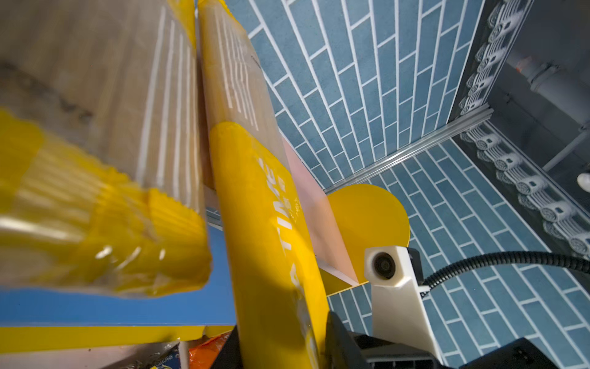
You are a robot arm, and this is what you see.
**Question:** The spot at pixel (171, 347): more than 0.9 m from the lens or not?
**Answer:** no

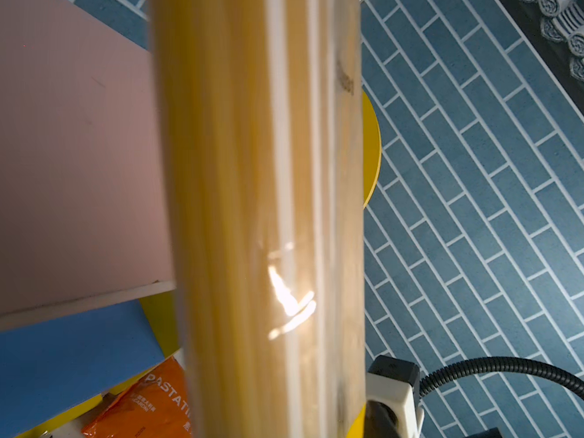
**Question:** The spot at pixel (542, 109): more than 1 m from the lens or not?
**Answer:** no

